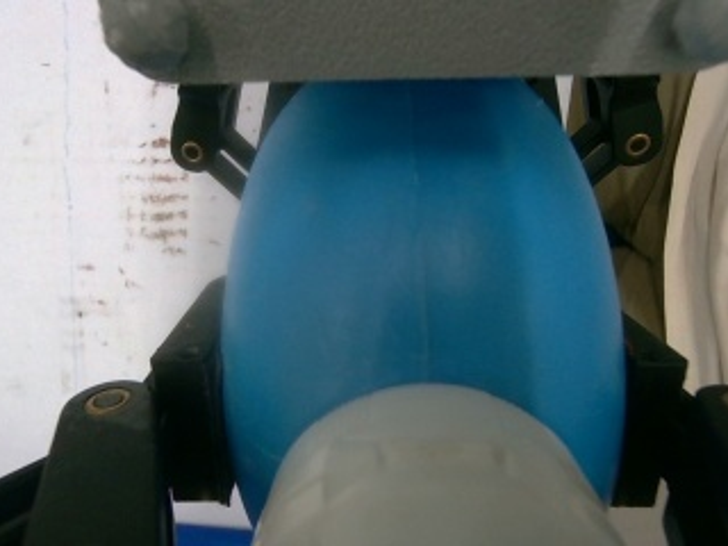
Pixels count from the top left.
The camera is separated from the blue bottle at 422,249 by 0.064 metres.
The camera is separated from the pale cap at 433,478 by 0.050 metres.
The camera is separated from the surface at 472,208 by 0.065 metres.
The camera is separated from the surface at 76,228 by 0.306 metres.
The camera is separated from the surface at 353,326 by 0.064 metres.
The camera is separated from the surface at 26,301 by 0.315 metres.
